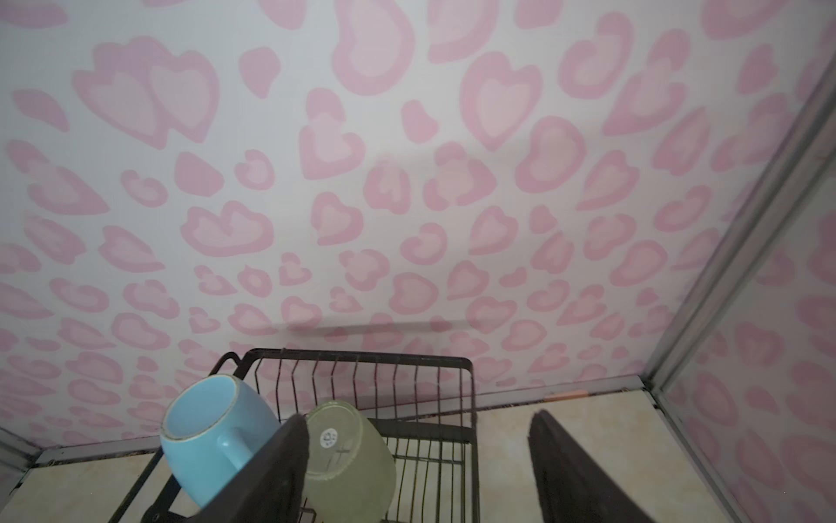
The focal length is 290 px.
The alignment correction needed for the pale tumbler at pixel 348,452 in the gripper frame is 2 inches to the left and 5 inches down.
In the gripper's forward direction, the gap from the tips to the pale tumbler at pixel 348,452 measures 3 inches.
